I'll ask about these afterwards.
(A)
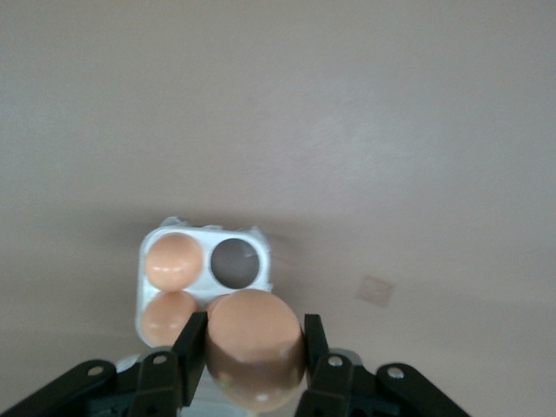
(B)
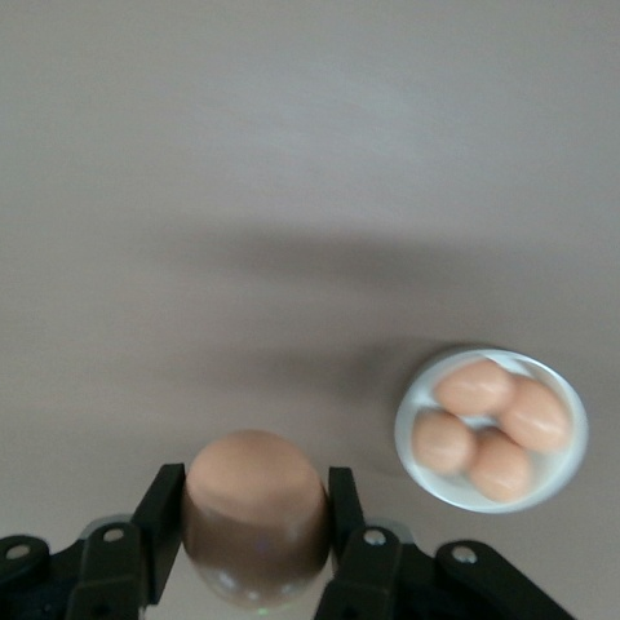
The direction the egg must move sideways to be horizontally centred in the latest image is left.
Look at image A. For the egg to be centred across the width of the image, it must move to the right.
